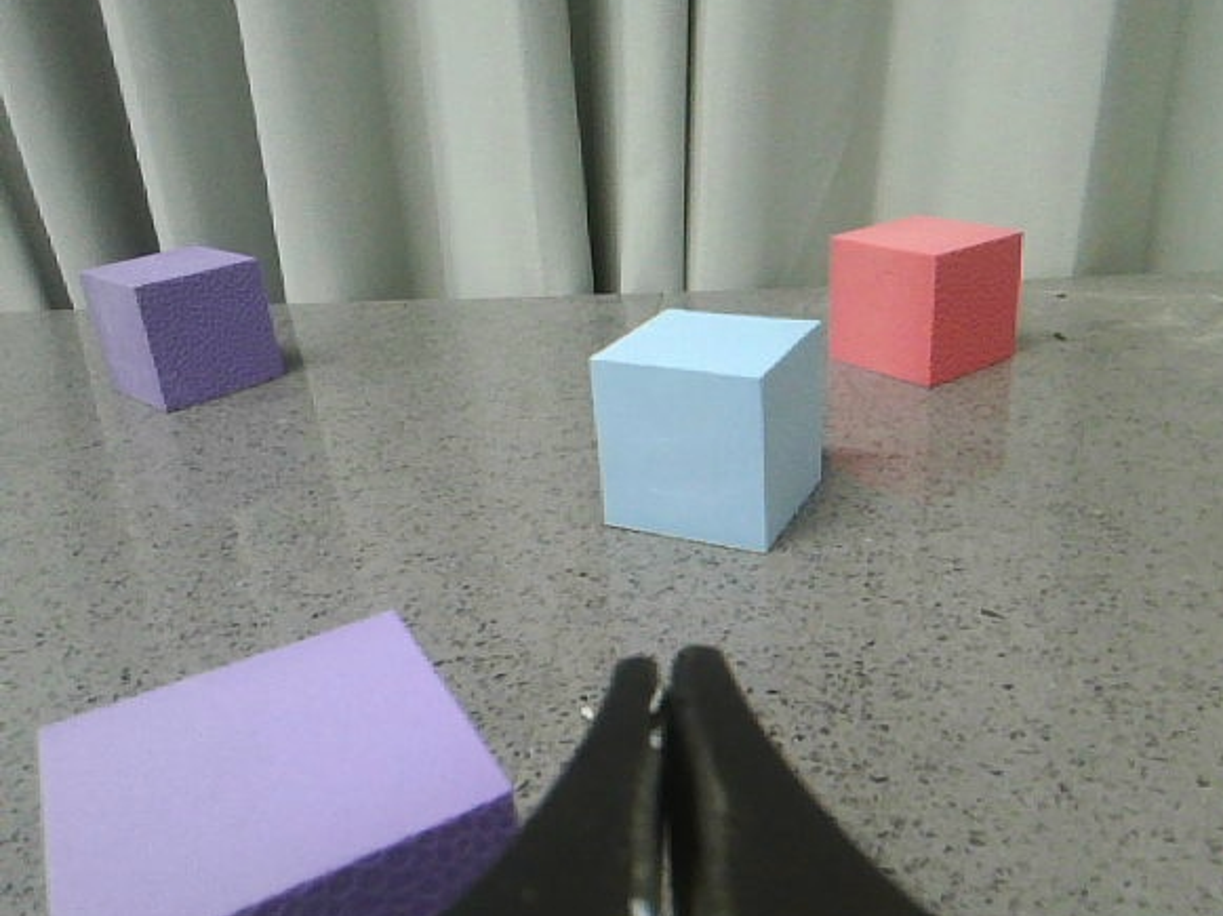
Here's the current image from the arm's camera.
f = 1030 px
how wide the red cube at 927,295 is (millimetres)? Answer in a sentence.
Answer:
The true width of the red cube at 927,295 is 85 millimetres.
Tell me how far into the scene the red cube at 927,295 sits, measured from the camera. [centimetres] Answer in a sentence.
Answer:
The z-distance from the camera to the red cube at 927,295 is 44.7 centimetres.
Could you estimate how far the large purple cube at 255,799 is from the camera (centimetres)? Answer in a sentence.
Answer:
Measured from the camera, the large purple cube at 255,799 is 15.5 centimetres away.
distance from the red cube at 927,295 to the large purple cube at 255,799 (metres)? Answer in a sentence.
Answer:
Between the red cube at 927,295 and the large purple cube at 255,799, the distance is 0.359 metres.
